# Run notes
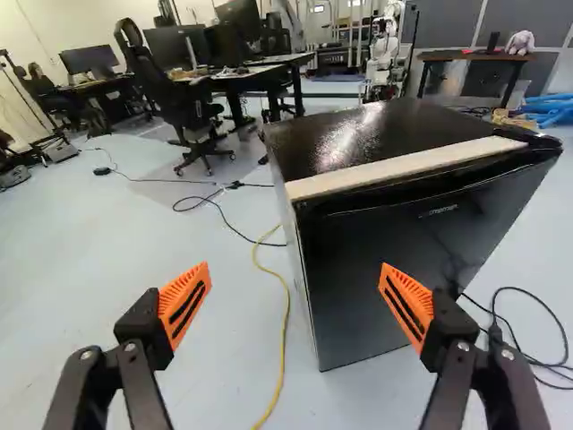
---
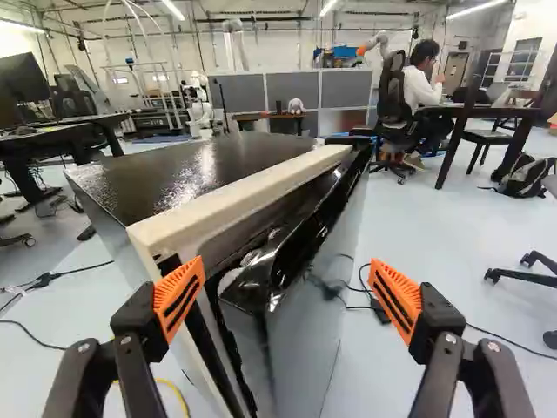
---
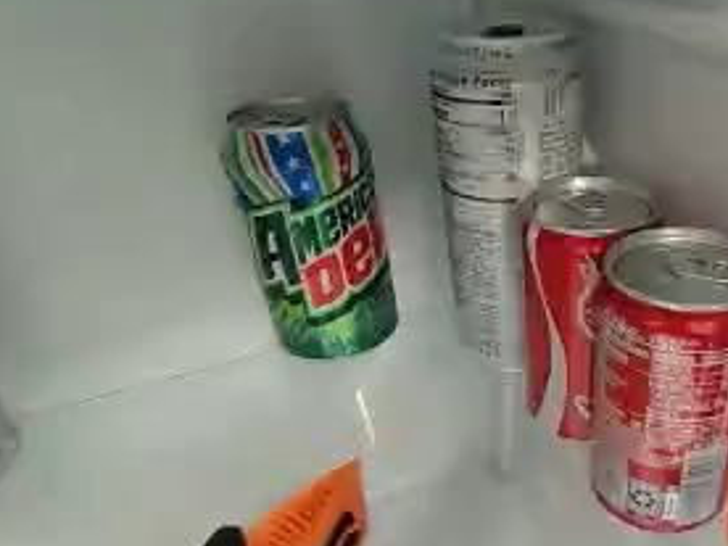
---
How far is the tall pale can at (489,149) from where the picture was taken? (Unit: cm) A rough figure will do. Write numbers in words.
twenty-six centimetres
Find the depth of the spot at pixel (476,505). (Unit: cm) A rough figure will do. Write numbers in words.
forty-three centimetres
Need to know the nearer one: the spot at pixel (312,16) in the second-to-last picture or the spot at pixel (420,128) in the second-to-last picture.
the spot at pixel (420,128) in the second-to-last picture
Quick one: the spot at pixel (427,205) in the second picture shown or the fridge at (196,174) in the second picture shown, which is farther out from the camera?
the spot at pixel (427,205) in the second picture shown
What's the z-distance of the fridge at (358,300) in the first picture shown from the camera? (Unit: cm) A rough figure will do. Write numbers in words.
forty-nine centimetres
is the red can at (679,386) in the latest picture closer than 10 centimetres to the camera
no
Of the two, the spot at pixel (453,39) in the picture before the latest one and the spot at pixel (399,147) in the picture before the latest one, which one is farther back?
the spot at pixel (453,39) in the picture before the latest one
